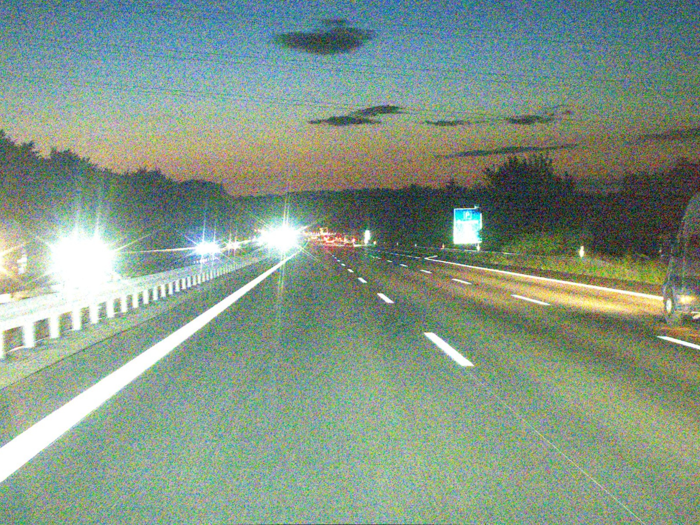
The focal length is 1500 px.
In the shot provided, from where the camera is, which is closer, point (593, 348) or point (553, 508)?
point (553, 508)

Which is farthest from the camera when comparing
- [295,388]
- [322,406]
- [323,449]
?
[295,388]

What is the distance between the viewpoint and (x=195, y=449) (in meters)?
10.8

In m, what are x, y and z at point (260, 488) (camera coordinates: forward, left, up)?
(9.15, 0.54, -1.37)

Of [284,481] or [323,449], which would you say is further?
[323,449]

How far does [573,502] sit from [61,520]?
2.96m

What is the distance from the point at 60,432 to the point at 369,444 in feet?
8.05

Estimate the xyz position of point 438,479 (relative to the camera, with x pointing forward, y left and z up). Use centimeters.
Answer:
(953, -56, -137)

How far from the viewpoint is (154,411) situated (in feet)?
43.3

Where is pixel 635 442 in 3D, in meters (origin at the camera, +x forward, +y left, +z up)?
(11.52, -2.19, -1.37)

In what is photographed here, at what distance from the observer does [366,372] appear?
17.1m

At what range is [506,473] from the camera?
979cm

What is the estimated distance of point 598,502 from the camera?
8.84 m

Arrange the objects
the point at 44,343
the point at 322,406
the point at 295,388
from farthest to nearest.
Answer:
the point at 44,343, the point at 295,388, the point at 322,406

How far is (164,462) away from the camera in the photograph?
397 inches

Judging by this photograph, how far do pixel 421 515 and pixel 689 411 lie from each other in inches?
235

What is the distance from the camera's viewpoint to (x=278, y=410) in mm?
13218

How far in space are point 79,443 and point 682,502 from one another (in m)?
4.43

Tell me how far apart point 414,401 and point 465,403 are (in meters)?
0.49

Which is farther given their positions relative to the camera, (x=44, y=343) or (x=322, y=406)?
(x=44, y=343)

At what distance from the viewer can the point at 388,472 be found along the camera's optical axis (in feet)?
32.4

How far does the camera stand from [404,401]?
14.2 m

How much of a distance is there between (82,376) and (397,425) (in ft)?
16.3
